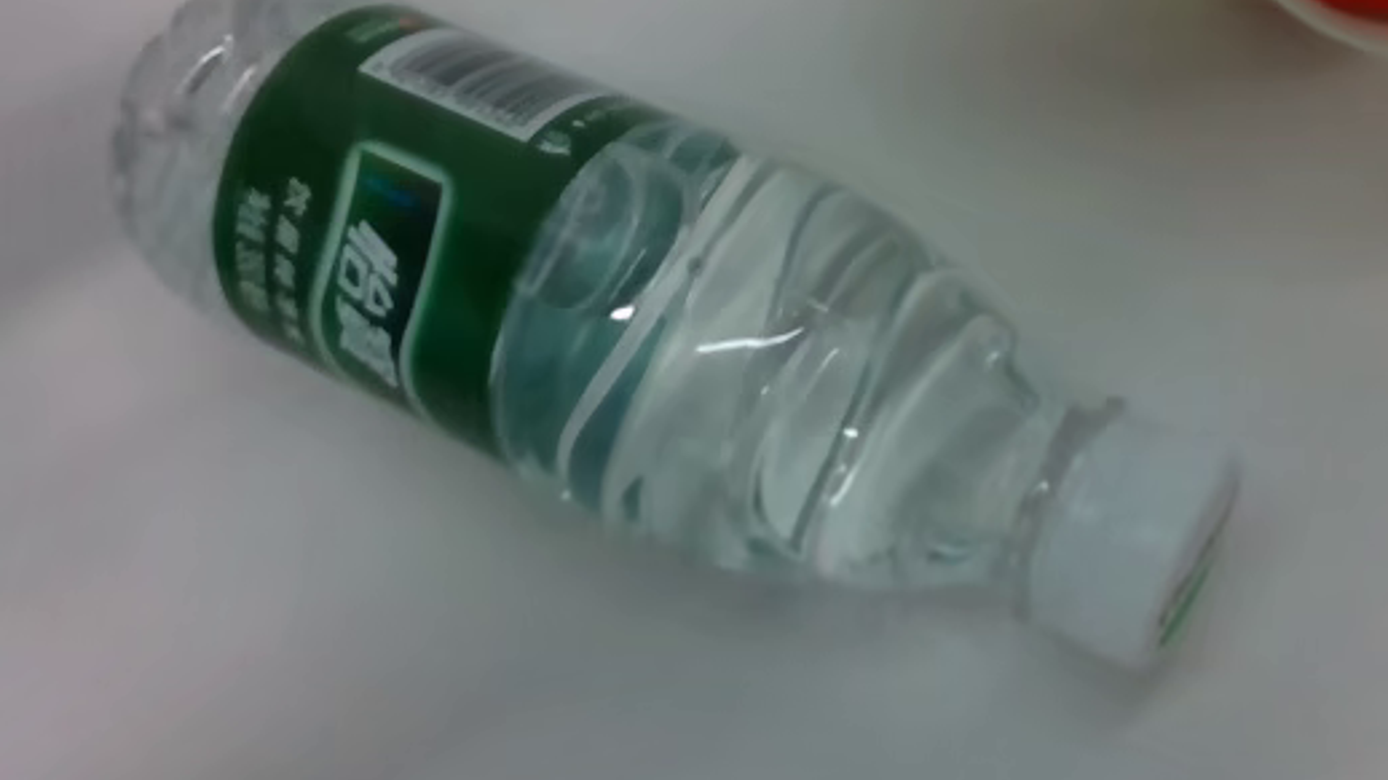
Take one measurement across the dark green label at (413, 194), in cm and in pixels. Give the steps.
Physical size ≈ 5.5 cm
Edge pixels: (331, 372), (484, 41)
Apparent size = √((484 - 331)² + (372 - 41)²) = 365 px
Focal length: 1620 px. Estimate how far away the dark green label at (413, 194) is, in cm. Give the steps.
Depth = focal length · physical size / apparent size = 1620 · 5.5 / 365 = 24.4 cm
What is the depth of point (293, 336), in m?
0.247
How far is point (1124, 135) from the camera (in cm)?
28.2
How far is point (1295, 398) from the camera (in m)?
0.256
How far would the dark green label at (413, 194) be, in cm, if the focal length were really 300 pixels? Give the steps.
Depth = focal length · physical size / apparent size = 300 · 5.5 / 365 = 4.5 cm
